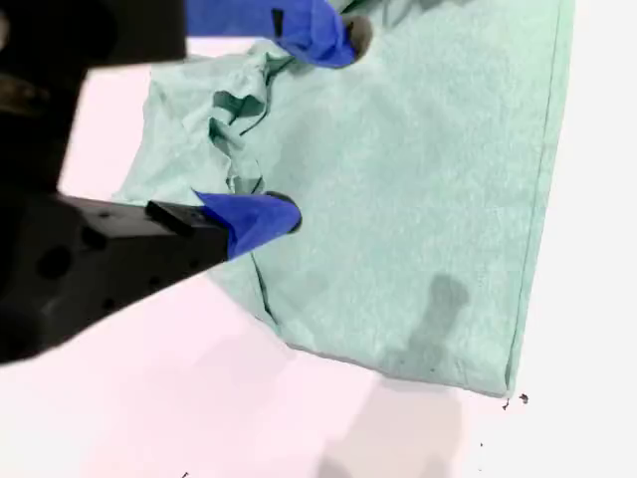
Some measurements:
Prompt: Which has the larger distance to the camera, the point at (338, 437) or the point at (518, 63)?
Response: point at (338, 437)

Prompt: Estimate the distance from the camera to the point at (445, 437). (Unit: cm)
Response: 14.0

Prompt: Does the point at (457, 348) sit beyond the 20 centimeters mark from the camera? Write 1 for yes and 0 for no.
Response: 0

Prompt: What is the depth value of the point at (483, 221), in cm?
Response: 13.2

